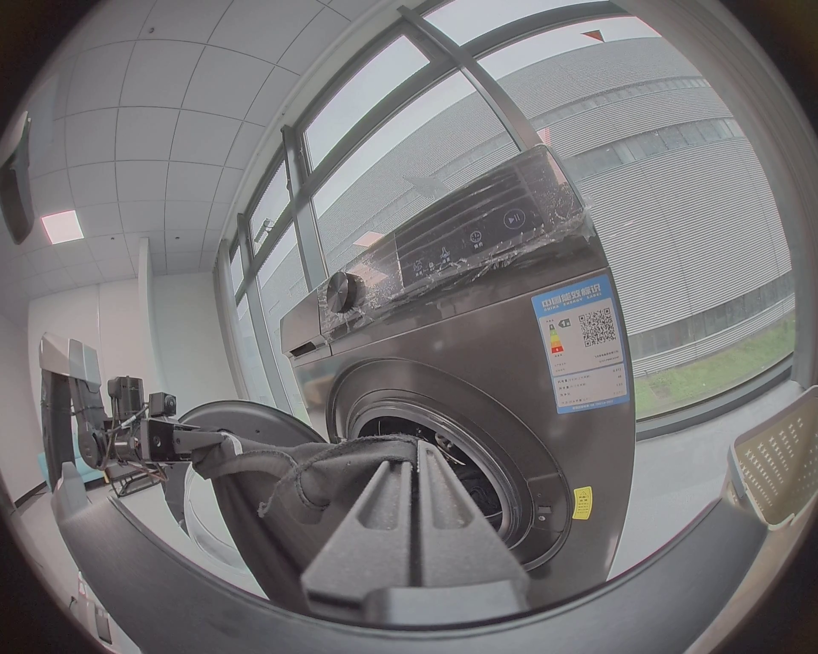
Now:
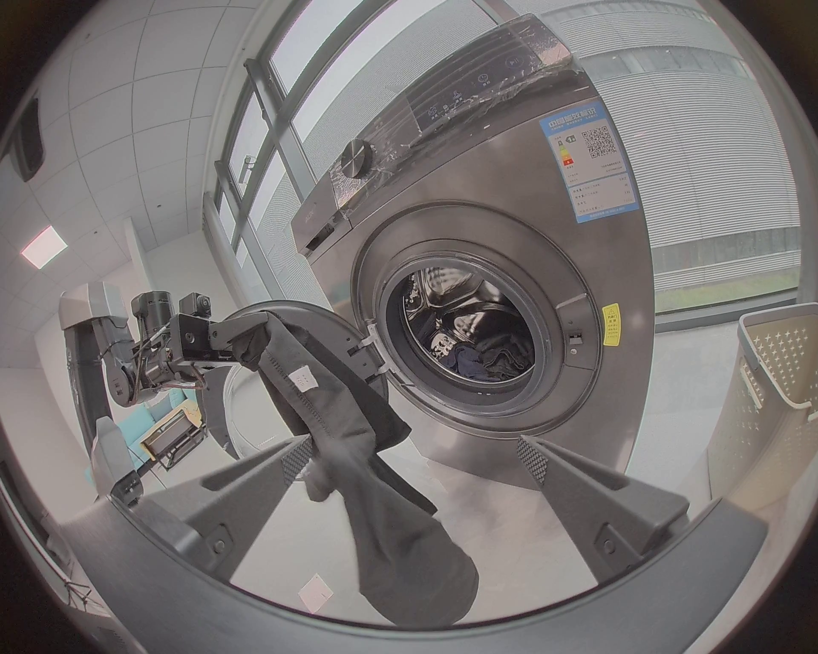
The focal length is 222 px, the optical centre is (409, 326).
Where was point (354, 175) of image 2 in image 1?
[337, 310]
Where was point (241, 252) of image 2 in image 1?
[243, 306]
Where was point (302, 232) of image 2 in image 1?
[288, 337]
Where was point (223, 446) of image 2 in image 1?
[178, 521]
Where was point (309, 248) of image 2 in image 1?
[293, 354]
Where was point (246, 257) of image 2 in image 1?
[245, 312]
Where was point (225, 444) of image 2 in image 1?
[180, 520]
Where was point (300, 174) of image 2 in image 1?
[310, 248]
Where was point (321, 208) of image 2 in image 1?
[306, 324]
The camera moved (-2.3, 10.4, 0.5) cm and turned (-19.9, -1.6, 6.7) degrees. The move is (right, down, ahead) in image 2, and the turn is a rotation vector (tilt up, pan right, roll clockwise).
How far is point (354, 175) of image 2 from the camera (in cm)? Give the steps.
In image 1: (337, 310)
Lens distortion: too large to triangulate
Estimated depth: about 27.0 cm
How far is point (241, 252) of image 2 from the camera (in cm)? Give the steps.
In image 1: (243, 306)
Lens distortion: too large to triangulate
Estimated depth: about 246.0 cm
